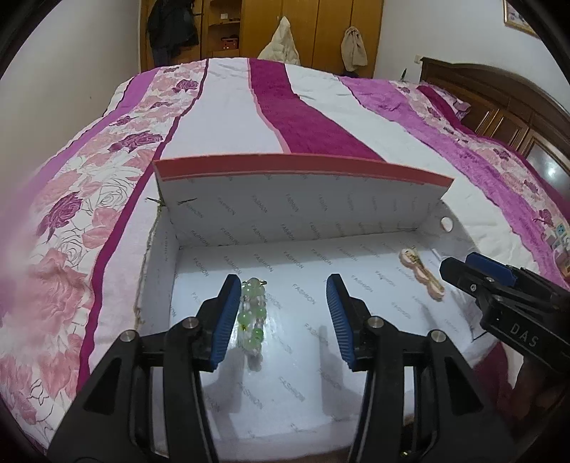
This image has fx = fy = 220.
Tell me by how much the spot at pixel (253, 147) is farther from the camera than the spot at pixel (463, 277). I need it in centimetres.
22.2
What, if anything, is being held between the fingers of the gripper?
Nothing
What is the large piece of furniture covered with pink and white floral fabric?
A bed
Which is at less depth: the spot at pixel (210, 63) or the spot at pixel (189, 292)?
spot at pixel (189, 292)
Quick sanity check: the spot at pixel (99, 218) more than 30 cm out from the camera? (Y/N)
N
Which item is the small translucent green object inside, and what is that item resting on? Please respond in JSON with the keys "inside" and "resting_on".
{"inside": "white open box", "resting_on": "bed with a patterned cover"}
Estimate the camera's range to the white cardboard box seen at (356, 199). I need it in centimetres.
18.2
